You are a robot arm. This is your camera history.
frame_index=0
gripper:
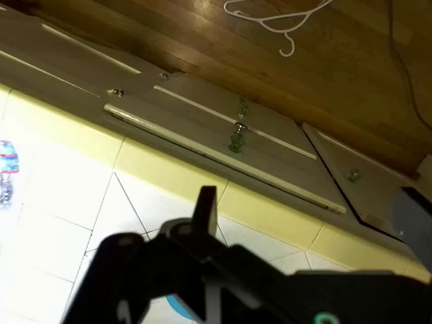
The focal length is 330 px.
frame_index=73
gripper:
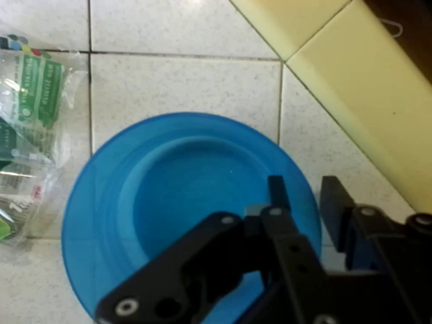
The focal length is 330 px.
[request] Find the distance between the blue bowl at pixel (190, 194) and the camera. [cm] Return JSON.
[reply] {"result_cm": 19.2}
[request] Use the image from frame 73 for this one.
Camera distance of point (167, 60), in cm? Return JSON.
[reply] {"result_cm": 19.2}
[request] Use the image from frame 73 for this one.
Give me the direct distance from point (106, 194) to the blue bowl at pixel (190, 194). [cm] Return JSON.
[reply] {"result_cm": 4.5}
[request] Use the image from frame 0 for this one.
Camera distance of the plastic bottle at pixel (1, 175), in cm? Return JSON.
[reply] {"result_cm": 50.5}
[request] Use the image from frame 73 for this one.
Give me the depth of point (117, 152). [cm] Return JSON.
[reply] {"result_cm": 17.6}
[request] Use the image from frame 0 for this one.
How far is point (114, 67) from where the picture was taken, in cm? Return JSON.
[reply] {"result_cm": 81.7}
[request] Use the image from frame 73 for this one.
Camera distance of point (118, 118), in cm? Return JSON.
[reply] {"result_cm": 19.7}
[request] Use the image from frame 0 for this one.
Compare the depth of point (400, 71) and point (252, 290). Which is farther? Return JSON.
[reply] {"result": "point (400, 71)"}
